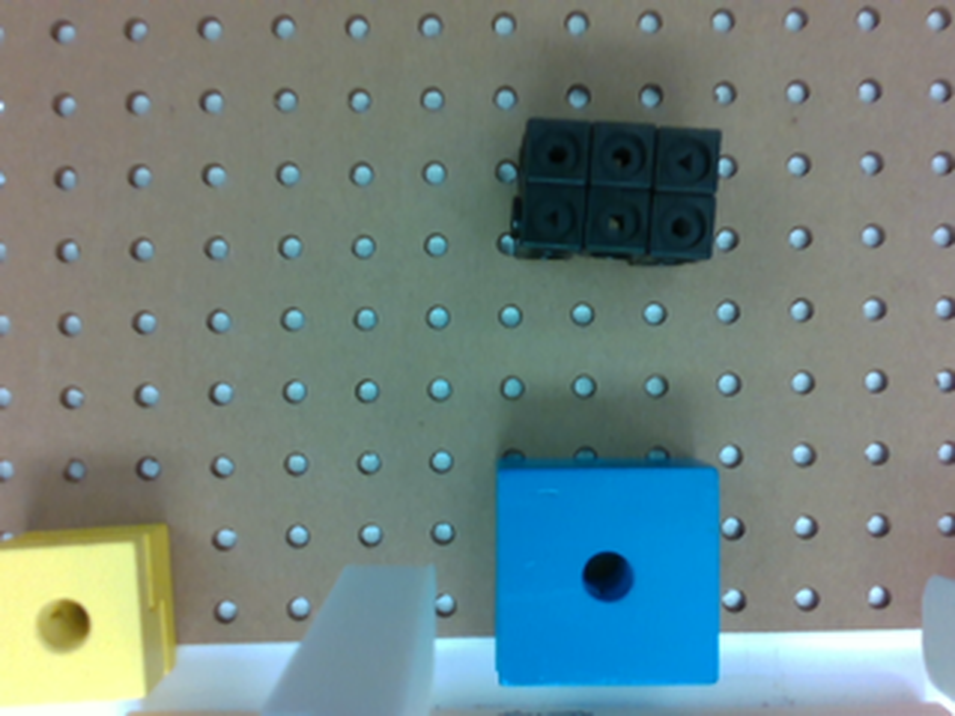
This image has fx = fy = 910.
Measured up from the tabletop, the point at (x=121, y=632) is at 0.03 m.
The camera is 0.32 m above the tabletop.
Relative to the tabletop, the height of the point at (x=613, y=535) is 0.03 m.
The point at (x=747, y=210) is 0.00 m above the tabletop.
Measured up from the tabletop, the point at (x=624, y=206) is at 0.04 m.
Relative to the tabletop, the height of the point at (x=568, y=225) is 0.04 m.
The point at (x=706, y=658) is 0.03 m above the tabletop.
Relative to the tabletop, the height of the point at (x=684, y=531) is 0.03 m.
